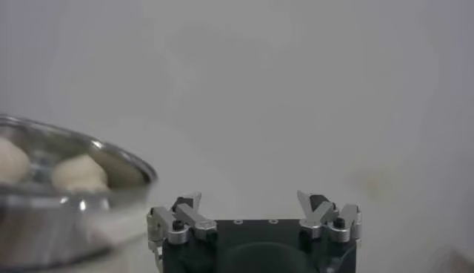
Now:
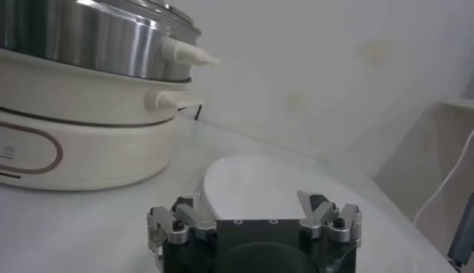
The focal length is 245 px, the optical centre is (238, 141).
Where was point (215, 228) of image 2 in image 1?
on the gripper
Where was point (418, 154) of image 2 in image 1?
out of view
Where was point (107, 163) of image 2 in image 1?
out of view
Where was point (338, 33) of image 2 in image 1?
[327, 159]
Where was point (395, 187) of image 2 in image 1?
out of view
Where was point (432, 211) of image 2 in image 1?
out of view
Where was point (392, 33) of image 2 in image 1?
[385, 163]
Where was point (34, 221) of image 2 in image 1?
out of view
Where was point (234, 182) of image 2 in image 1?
out of view
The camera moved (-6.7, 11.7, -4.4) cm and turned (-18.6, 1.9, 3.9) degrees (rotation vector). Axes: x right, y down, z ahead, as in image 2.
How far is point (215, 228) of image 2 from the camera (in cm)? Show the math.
Match in image 1: it moves with the camera, so can't triangulate
Estimated depth: about 15.1 cm
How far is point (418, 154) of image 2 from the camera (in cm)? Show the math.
Match in image 1: out of view, so can't triangulate
Estimated depth: about 70.1 cm
